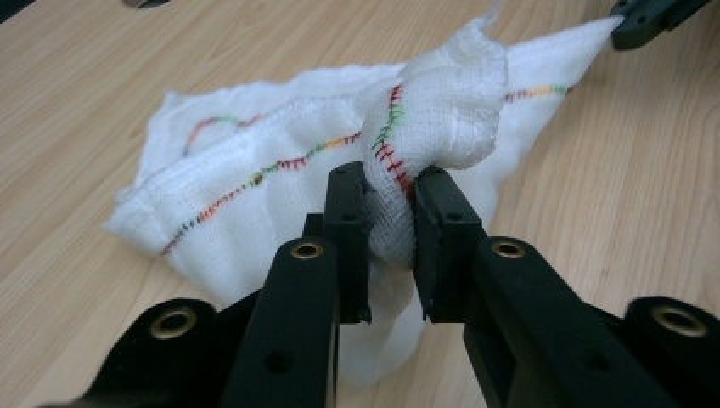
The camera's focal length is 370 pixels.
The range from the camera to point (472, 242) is 8 centimetres.
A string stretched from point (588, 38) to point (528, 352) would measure 18 centimetres.
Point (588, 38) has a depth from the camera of 18 centimetres.
